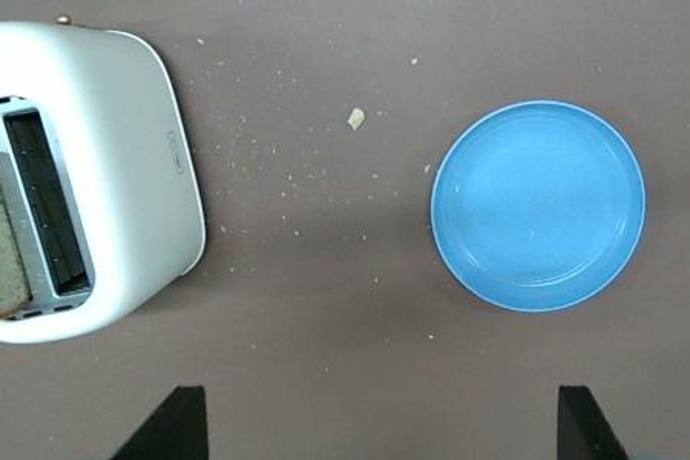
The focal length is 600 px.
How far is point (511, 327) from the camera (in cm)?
58.8
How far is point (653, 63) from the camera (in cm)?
55.3
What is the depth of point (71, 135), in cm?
39.1
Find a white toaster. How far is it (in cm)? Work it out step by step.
Location: (71, 106)
Edges: (23, 23), (104, 324)
Size in the image = √((104 − 23)² + (324 − 23)²) = 312 px
True size ≈ 20.9 cm
Distance = focal length × true size ÷ size in the image = 600 × 20.9 ÷ 312 = 40.2 cm
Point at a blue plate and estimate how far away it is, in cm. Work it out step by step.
Location: (537, 198)
Edges: (431, 206), (644, 206)
Size in the image = 644 − 431 = 213 px
True size ≈ 19.8 cm
Distance = focal length × true size ÷ size in the image = 600 × 19.8 ÷ 213 = 55.8 cm
